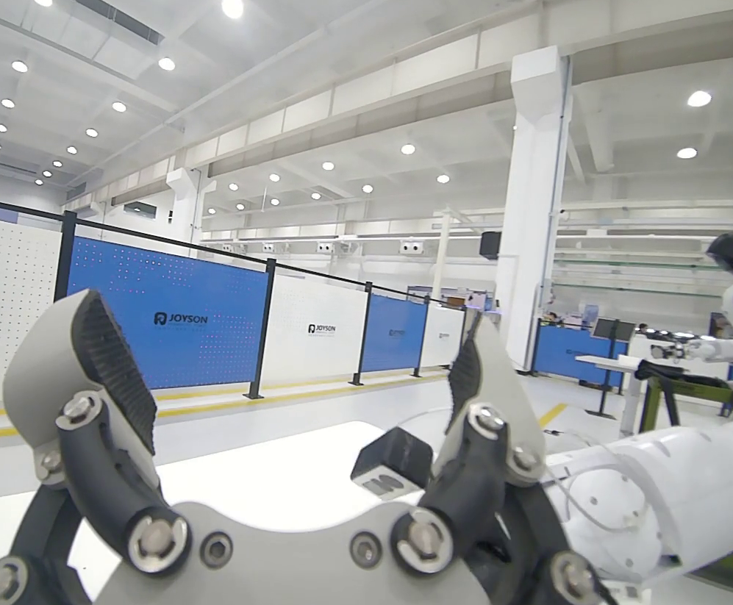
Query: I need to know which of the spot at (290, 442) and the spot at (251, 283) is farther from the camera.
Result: The spot at (251, 283) is further.
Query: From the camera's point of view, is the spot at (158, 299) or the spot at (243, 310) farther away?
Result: The farther one is the spot at (243, 310).
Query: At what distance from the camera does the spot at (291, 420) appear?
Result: I'd say 2.44 metres.
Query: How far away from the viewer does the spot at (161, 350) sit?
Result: The depth is 2.13 metres.
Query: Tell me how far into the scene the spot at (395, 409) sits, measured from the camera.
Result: The spot at (395, 409) sits about 3.27 metres away.
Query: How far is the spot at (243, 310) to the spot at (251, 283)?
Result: The distance is about 0.22 metres.
